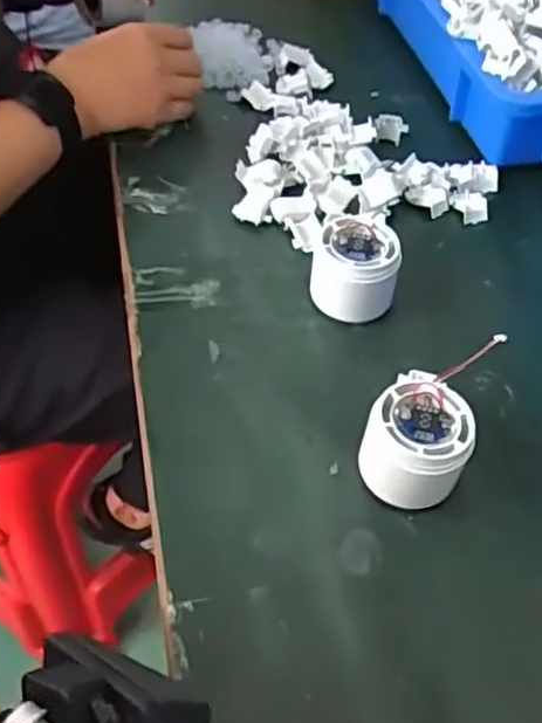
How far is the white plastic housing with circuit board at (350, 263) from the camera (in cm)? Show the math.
Edge pixels: (356, 215), (356, 324)
True size ≈ 7.5 cm
Size in pixels = 324 - 215 = 109 px
Focal length ≈ 740 px
Distance = focal length · true size / size in pixels = 740 · 7.5 / 109 = 50.9 cm
